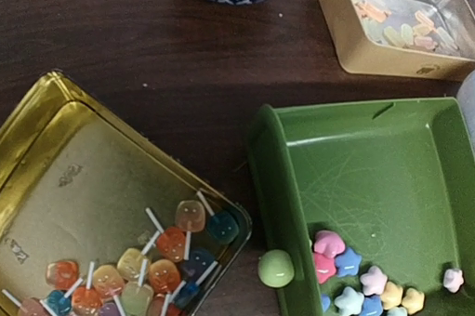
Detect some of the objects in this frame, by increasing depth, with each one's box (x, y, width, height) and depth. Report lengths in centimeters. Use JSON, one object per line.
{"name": "green ball", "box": [258, 250, 37, 38], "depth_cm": 18.3}
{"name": "star-shaped bead", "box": [314, 230, 32, 28], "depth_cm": 21.6}
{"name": "star-shaped bead", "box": [313, 253, 23, 31], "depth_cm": 21.9}
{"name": "star-shaped bead", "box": [335, 247, 27, 30], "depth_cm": 22.2}
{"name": "star-shaped bead", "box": [360, 266, 28, 30], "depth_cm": 22.3}
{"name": "star-shaped bead", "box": [380, 282, 23, 28], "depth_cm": 22.5}
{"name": "star-shaped bead", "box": [402, 288, 23, 27], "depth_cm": 22.7}
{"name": "star-shaped bead", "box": [443, 269, 21, 24], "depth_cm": 23.5}

